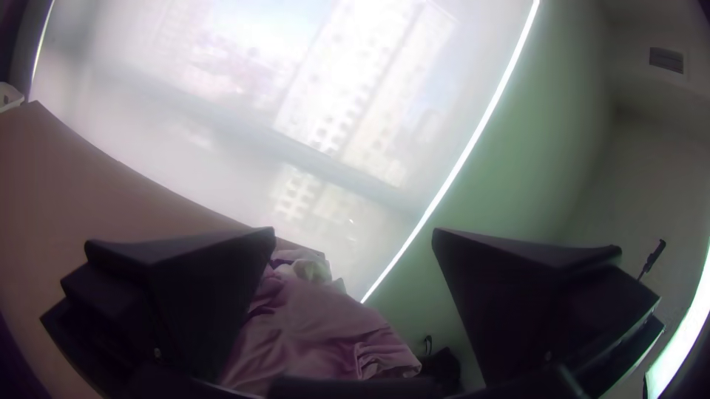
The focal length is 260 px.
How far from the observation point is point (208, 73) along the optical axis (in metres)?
0.569

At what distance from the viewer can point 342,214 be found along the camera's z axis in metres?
0.784

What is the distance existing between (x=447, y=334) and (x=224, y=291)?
5.219 ft

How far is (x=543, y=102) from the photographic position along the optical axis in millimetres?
715

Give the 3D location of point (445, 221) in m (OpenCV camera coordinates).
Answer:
(0.308, 0.178, 0.824)

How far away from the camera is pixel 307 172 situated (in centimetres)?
71.6

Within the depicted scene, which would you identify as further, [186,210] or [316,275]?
[186,210]

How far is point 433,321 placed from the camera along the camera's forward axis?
3.665 feet

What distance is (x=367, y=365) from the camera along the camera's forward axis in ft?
0.757

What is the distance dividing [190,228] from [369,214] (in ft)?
1.742

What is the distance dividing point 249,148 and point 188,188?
0.810 ft

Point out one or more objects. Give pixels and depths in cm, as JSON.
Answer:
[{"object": "mauve cloth", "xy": [318, 324], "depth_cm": 24.9}]

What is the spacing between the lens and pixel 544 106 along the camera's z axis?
720 millimetres

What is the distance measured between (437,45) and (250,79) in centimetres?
53.5

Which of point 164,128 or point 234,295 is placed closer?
point 234,295

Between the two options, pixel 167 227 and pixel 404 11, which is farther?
pixel 404 11

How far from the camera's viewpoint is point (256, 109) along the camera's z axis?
63.1cm

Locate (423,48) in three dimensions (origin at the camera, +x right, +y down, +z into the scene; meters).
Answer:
(0.193, -0.348, 0.652)
